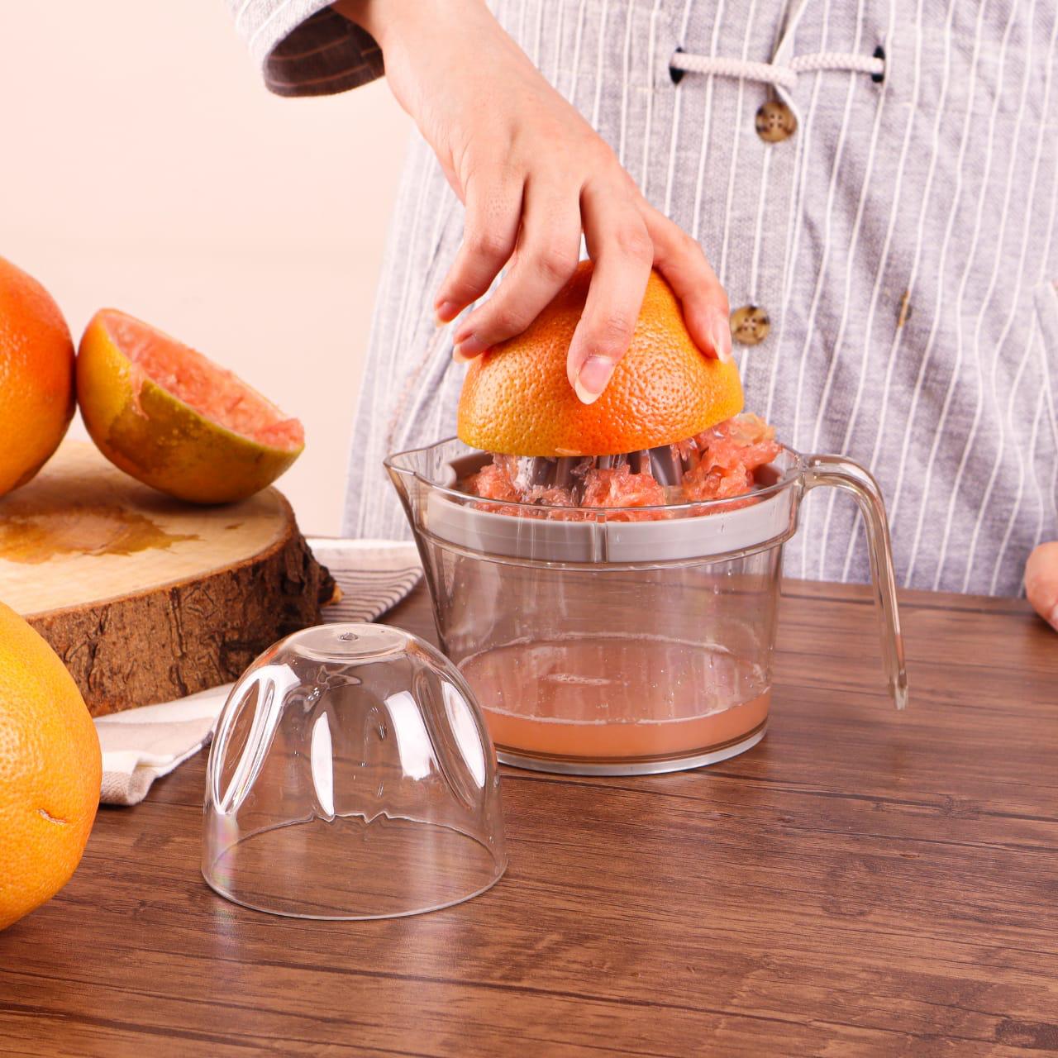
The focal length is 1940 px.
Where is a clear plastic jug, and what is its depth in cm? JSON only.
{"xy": [623, 612], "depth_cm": 67.3}
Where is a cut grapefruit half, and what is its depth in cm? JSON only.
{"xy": [178, 415], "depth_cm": 77.0}
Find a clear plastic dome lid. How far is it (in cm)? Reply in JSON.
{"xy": [352, 781], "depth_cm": 59.8}
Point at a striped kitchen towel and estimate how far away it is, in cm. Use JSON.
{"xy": [197, 714], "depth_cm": 70.0}
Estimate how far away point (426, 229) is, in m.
1.011
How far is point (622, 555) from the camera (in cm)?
63.2
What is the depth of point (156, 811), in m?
0.632
